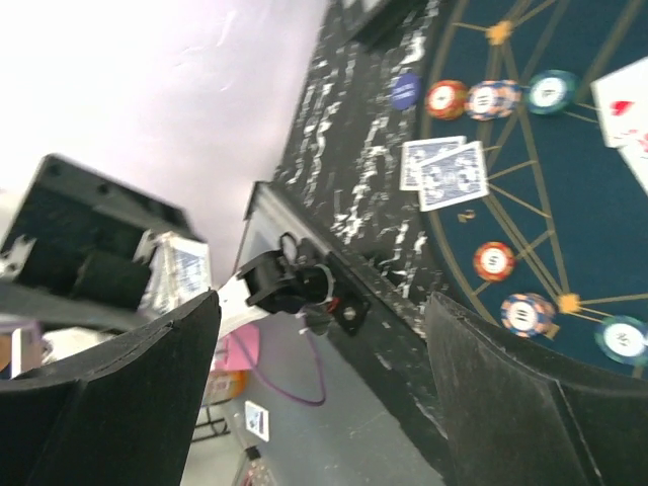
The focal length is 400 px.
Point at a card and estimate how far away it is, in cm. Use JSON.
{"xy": [453, 177], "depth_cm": 47.0}
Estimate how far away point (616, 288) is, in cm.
34.1
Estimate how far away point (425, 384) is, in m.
0.512
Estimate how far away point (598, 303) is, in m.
0.351
